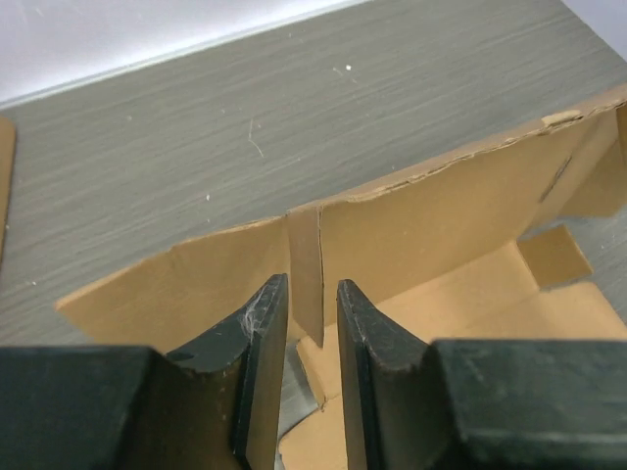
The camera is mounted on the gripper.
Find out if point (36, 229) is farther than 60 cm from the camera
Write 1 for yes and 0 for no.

0

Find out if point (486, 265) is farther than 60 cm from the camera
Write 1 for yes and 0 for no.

0

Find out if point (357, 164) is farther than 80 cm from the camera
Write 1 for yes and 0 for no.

0

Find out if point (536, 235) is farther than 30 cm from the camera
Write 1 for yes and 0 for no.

1

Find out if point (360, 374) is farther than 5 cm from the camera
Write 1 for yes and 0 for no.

1

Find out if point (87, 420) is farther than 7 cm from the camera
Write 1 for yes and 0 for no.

0

